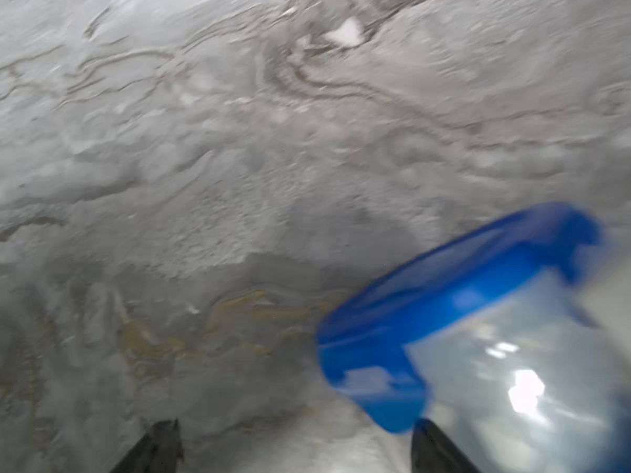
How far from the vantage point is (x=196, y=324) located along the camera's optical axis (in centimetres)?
15.6

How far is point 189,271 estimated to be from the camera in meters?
0.16

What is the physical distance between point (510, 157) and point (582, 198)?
0.04 meters

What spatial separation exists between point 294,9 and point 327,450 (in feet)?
0.73

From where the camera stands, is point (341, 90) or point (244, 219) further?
point (341, 90)

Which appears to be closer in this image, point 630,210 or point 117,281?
point 117,281

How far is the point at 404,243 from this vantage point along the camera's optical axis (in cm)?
17.8

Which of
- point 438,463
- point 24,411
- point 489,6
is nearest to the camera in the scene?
point 438,463

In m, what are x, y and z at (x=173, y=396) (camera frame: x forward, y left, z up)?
(0.147, 0.061, -0.065)

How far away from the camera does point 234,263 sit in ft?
0.54

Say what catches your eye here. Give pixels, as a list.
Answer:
- toiletry kit [508, 382]

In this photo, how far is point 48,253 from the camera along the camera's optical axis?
6.20 inches

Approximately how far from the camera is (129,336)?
0.15 metres

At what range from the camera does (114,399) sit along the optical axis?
144 mm

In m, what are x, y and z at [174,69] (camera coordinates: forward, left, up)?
(0.193, 0.079, 0.087)

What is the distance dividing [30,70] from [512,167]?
0.26 metres

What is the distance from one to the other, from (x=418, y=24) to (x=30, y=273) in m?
0.24

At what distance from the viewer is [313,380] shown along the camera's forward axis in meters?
0.15
